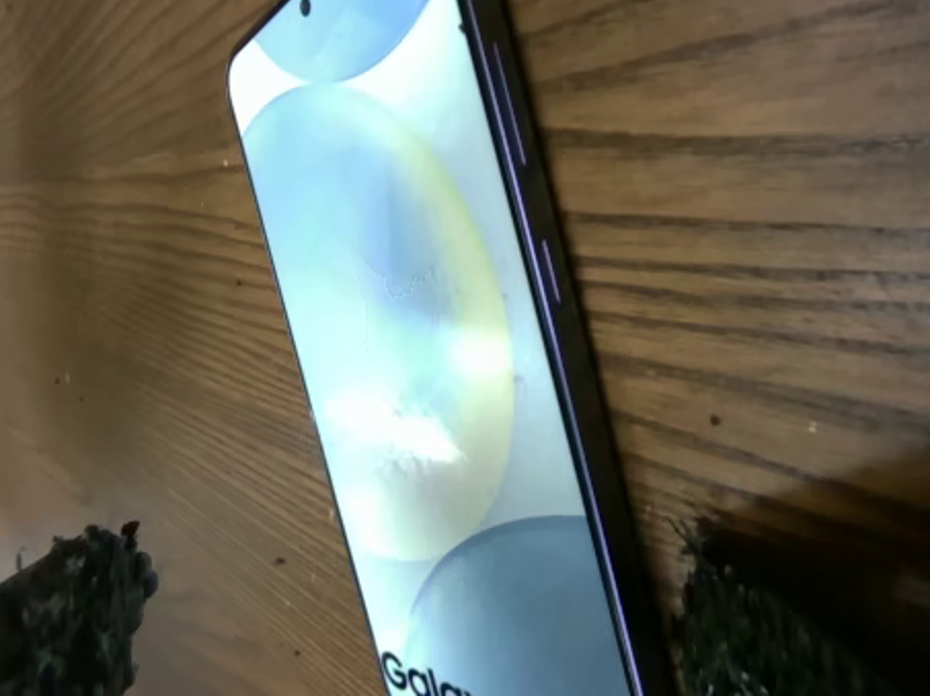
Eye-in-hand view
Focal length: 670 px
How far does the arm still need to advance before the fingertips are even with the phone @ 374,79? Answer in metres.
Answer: The approach-axis offset between the TCP and the phone @ 374,79 is 0.051 metres.
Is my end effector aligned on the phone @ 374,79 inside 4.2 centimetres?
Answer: no
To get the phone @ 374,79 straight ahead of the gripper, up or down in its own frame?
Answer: In the end effector's frame, the vertical direction toward the phone @ 374,79 is up.
